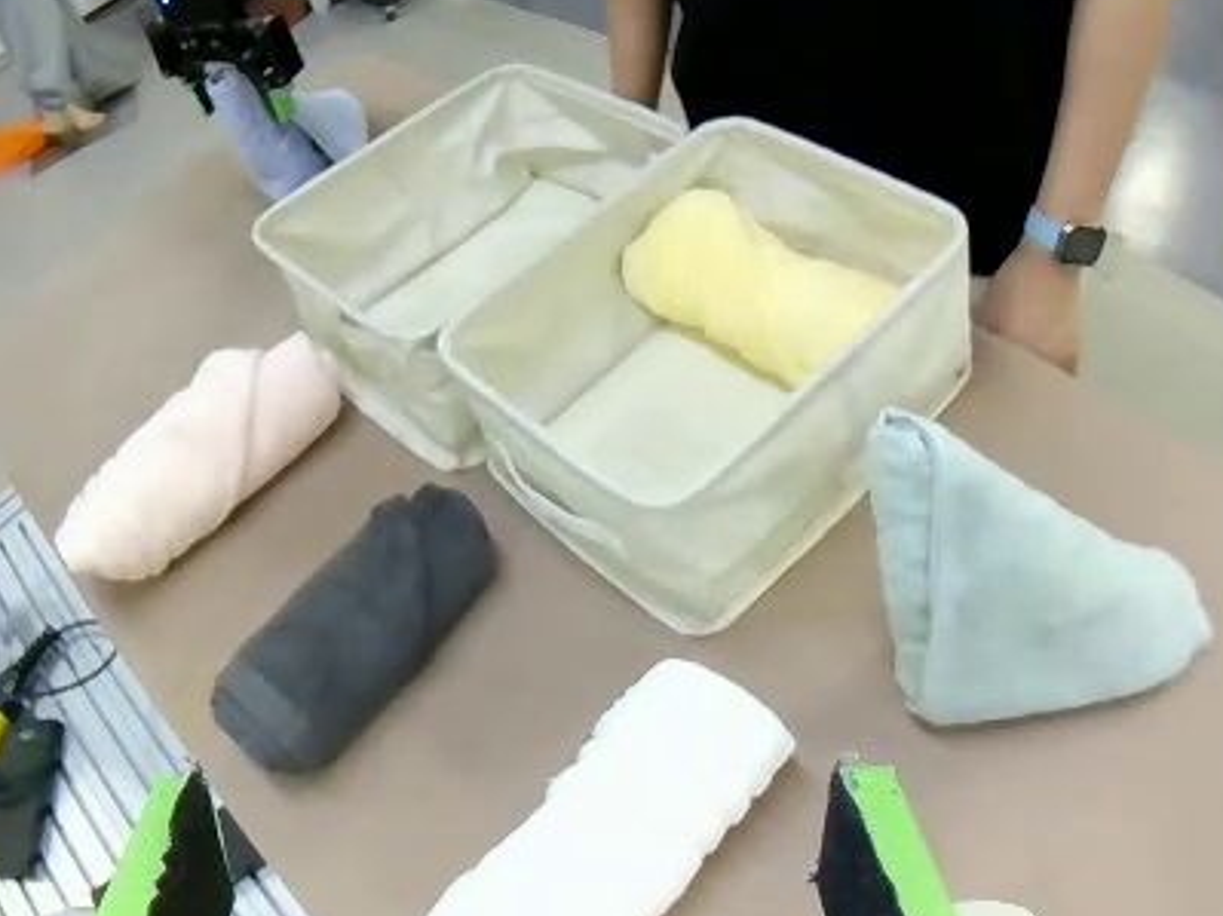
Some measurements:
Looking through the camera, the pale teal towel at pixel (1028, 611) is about 20.2 inches away.
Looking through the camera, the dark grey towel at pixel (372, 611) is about 25.9 inches away.
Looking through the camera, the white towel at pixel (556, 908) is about 20.3 inches away.
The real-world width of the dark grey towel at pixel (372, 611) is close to 3.4 inches.
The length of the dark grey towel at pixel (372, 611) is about 8.2 inches.
